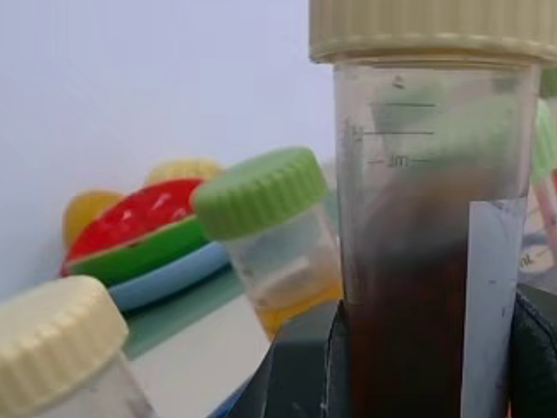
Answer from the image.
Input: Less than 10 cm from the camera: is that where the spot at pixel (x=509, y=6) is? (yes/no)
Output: Yes.
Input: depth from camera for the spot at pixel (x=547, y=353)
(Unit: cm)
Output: 7.2 cm.
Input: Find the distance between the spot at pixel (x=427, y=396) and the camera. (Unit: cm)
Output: 8.2 cm.
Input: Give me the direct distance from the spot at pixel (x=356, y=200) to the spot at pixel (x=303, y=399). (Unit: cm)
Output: 2.7 cm.
